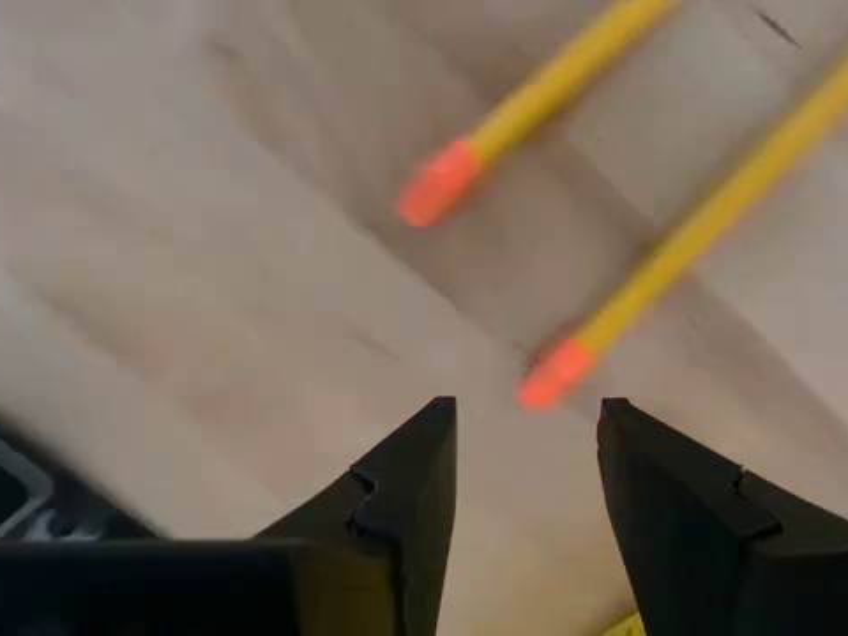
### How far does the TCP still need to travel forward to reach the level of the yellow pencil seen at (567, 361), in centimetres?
4.1

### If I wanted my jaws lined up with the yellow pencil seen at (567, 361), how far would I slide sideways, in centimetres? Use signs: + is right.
+1.3

